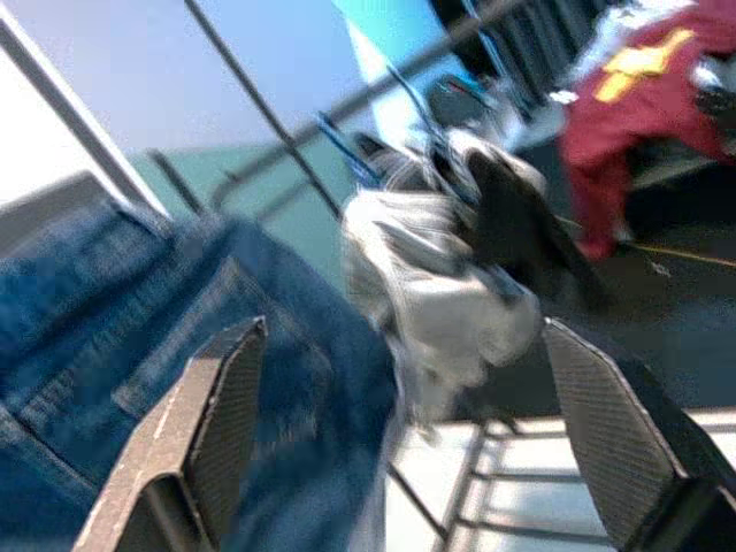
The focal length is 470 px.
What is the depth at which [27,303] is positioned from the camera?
260 millimetres

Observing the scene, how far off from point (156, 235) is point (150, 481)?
9.90 inches

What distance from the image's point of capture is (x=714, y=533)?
0.219ft

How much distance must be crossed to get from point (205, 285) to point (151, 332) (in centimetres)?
4.3

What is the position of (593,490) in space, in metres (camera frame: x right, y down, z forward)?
(0.045, 0.043, 0.091)

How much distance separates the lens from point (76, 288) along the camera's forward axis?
26.9 cm

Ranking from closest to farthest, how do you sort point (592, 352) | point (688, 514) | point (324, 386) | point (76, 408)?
point (688, 514), point (592, 352), point (76, 408), point (324, 386)

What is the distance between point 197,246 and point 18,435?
0.463 ft

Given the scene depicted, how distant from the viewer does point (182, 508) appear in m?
0.071

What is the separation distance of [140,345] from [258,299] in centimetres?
7.7

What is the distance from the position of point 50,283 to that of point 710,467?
0.302m

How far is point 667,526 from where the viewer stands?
0.071 m

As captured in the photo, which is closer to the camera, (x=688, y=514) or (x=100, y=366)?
(x=688, y=514)

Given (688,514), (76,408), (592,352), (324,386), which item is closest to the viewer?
(688,514)

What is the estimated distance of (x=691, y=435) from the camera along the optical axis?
72mm

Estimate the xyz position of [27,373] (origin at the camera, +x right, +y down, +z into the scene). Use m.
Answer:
(-0.189, 0.058, 0.260)

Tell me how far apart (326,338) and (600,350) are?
0.274m

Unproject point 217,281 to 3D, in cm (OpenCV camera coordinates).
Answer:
(-9.8, 0.8, 30.8)

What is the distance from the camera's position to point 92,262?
273 mm

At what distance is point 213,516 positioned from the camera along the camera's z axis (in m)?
0.077

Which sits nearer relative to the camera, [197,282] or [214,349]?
[214,349]

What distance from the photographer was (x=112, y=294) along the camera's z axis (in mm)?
279
